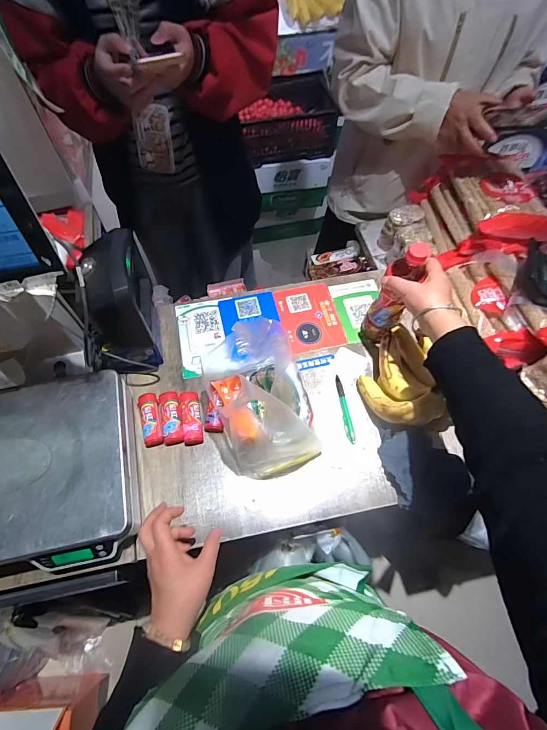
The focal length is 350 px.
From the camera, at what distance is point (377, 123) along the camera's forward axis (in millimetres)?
847

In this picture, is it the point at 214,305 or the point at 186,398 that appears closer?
the point at 186,398

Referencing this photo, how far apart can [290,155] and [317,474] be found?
5.073ft

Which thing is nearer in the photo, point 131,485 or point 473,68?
point 131,485

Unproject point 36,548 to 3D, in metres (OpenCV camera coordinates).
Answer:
(-0.327, 0.253, 0.447)

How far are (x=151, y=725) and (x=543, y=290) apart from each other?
2.691 ft

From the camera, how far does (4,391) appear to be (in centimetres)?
54.8

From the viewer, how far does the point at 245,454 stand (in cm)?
54.3

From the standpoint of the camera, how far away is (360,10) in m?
0.753

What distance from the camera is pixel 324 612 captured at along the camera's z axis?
0.898 feet

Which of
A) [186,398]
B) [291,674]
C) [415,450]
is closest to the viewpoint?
[291,674]

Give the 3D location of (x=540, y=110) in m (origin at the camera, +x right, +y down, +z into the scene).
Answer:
(0.495, -0.472, 0.713)

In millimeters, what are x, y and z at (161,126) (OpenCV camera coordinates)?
(-247, -514, 771)

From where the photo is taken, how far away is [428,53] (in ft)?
2.522

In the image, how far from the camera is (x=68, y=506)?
474 millimetres

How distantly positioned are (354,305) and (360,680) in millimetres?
668

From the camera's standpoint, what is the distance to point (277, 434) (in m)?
0.462

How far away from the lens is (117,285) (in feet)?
1.625

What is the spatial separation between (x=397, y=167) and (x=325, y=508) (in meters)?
0.852

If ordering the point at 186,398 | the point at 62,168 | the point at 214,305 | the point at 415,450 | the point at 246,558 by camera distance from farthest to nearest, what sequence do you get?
1. the point at 415,450
2. the point at 246,558
3. the point at 214,305
4. the point at 186,398
5. the point at 62,168

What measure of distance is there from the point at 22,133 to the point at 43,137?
0.081ft

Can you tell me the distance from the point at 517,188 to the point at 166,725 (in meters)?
1.038

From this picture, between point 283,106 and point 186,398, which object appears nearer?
point 186,398
